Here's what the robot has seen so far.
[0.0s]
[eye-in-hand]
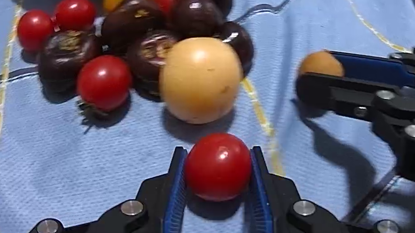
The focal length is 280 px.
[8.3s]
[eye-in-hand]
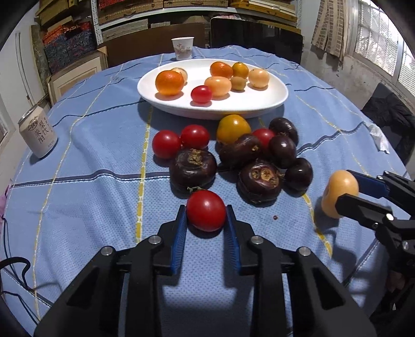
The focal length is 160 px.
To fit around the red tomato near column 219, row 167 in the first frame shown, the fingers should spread 0.028m.
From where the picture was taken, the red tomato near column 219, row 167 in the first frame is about 0.103m away.
